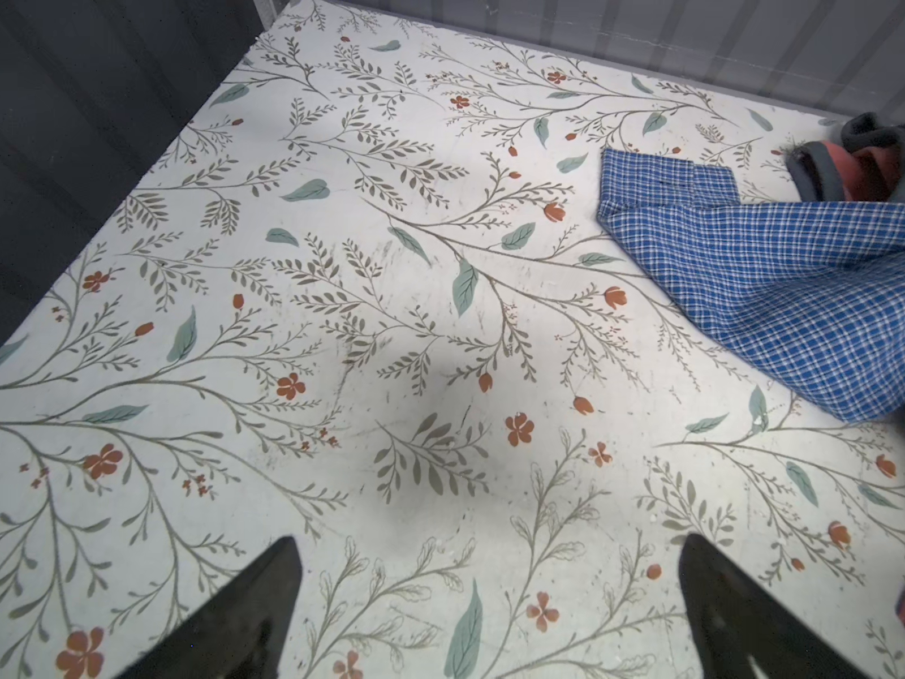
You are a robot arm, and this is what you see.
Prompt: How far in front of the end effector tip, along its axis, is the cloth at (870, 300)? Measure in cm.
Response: 12.4 centimeters

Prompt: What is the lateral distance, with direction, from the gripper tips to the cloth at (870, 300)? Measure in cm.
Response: Right by 20.5 centimeters

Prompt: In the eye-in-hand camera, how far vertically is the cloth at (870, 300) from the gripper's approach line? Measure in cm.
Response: Up by 1.4 centimeters

